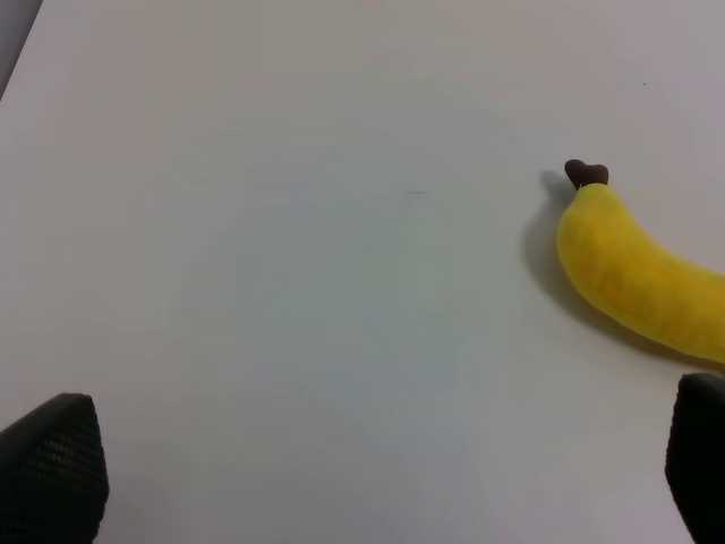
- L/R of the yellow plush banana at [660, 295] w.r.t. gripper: right
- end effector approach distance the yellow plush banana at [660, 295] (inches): 9.1
